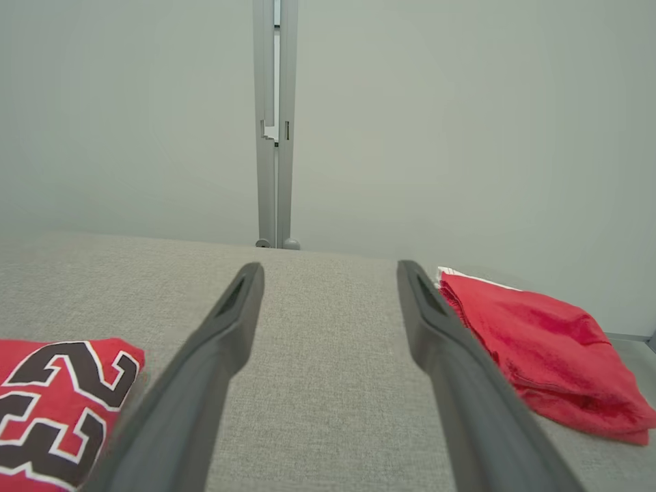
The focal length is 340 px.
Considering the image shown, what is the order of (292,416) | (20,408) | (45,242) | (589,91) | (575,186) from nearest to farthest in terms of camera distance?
(20,408) → (292,416) → (45,242) → (589,91) → (575,186)

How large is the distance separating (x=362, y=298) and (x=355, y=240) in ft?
1.321

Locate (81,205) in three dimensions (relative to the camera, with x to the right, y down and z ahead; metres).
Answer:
(-0.581, -0.096, 0.769)

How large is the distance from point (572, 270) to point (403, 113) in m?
0.514

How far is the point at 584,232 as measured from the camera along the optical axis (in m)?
0.717

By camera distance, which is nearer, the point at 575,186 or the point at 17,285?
the point at 17,285

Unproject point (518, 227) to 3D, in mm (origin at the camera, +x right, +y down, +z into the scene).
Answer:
(404, -40, 729)

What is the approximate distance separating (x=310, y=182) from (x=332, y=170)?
5.4 centimetres

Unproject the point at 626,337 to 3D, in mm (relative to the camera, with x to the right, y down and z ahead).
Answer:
(732, 226, 831)

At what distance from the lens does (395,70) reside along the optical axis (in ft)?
2.040

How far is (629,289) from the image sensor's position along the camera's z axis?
2.508ft

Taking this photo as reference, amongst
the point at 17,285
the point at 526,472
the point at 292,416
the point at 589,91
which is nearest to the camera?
the point at 526,472

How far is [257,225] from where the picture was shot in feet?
2.540

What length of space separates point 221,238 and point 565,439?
70.7 centimetres

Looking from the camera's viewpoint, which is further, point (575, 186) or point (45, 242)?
point (575, 186)

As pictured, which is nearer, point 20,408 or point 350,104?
point 20,408

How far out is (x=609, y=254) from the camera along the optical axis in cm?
73.3

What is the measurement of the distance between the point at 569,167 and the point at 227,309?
2.560 ft

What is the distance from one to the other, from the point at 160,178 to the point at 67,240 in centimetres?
30.8

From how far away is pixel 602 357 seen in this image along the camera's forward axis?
29.2 centimetres

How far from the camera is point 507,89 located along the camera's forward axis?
2.029 feet

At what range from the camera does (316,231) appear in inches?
30.77

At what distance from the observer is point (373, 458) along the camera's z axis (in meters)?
0.226
